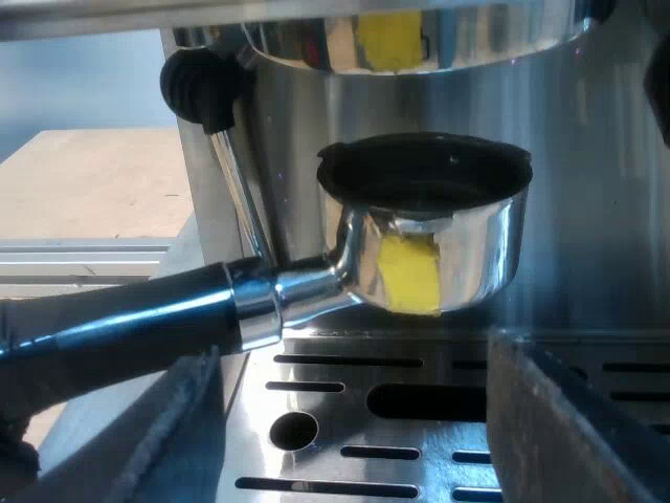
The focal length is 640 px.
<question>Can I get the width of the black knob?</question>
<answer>Approximately 27 mm.</answer>
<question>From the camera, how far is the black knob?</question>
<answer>Approximately 229 mm.</answer>
